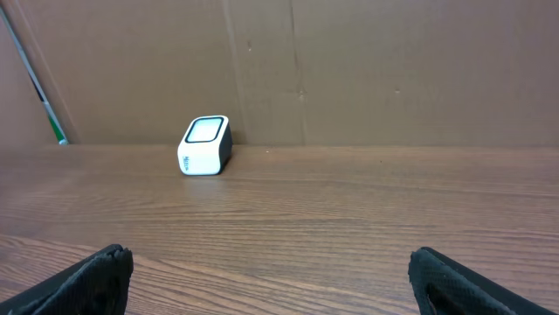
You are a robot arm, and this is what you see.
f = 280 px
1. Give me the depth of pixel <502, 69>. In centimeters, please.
47.5
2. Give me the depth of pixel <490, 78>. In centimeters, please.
48.6
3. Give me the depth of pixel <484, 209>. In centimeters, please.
37.9
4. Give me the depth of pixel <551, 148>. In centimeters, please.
49.7
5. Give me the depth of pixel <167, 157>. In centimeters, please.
69.6
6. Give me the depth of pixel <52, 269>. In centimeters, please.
37.7
